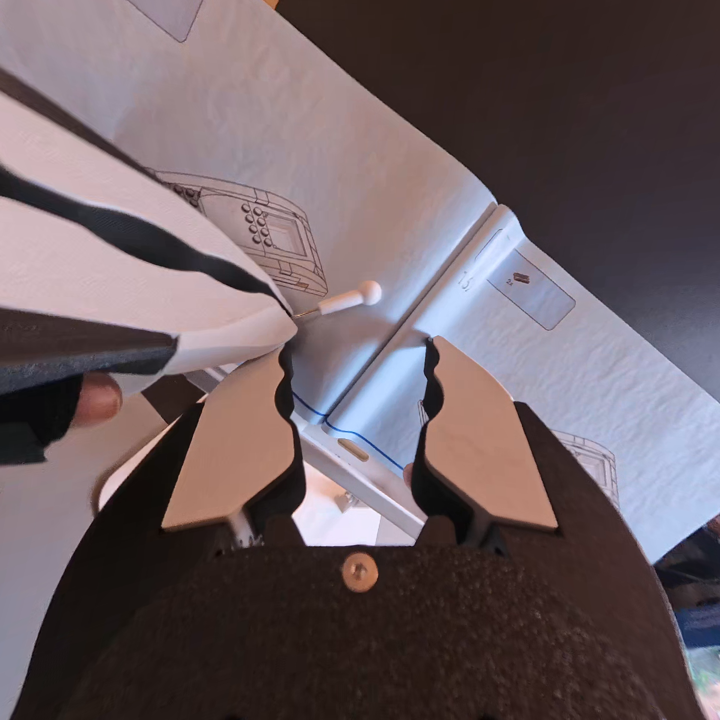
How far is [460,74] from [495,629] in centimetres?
16.7

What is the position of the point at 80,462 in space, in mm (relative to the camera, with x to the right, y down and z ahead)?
(-204, 75, 220)

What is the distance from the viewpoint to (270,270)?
0.447ft

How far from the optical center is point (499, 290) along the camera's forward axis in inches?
4.97

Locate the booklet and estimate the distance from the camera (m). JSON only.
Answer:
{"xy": [389, 175], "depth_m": 0.123}

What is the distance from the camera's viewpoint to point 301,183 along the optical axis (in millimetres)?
130

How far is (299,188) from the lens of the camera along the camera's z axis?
0.130 m

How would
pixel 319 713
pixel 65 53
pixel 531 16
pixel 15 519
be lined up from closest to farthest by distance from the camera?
pixel 319 713 → pixel 531 16 → pixel 65 53 → pixel 15 519

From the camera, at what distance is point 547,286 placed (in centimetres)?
12.3

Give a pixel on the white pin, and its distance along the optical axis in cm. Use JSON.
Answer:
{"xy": [350, 298], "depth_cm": 12.8}

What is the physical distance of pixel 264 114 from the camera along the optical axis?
0.128 m

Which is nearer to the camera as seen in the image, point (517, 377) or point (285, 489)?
point (285, 489)

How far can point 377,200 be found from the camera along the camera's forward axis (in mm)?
125

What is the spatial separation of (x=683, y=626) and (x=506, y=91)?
19.93 inches

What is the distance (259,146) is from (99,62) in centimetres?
7.9

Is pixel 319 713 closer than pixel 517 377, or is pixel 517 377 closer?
pixel 319 713

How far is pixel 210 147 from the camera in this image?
13.2 centimetres

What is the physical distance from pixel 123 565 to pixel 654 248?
0.592 ft

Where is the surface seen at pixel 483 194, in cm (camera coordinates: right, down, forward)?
(4.8, -6.5, 11.8)
